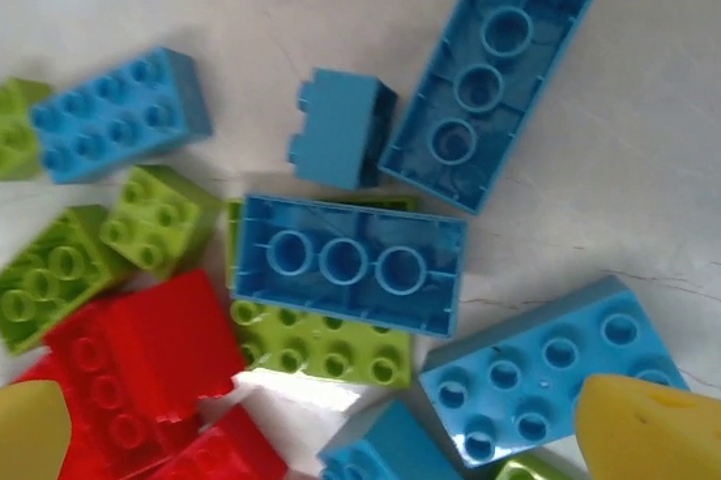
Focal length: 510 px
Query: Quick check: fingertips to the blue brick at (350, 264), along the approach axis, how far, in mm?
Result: 58
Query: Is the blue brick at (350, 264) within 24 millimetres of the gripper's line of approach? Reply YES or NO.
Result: YES
